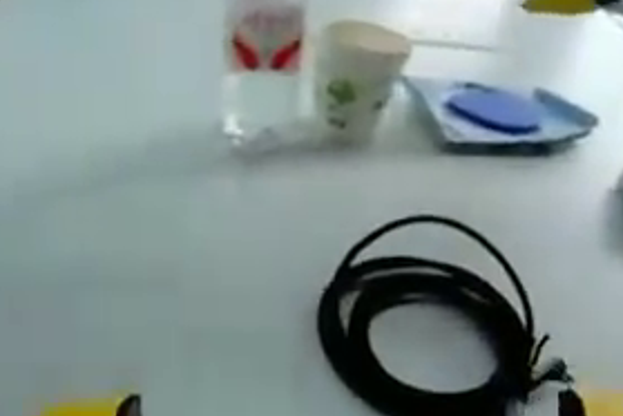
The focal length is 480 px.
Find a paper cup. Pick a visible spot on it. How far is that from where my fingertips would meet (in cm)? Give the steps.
Where the fingertips would meet: pixel (328, 380), depth: about 12.4 cm
Paper cup: pixel (362, 59), depth: about 32.3 cm
Ahead = object depth - fingertip depth = 32.3 - 12.4 = 19.9 cm
Right of the fingertips: about 2.0 cm
Down from the fingertips: about -14.7 cm
Total distance = sqrt(ahead^2 + right^2 + down^2) = sqrt(19.9^2 + 2.0^2 + (-14.7)^2) = 24.8 cm
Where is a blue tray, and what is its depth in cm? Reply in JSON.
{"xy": [566, 121], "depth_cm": 46.9}
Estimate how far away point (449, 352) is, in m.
0.23
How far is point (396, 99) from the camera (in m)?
0.45
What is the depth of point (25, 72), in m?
0.39
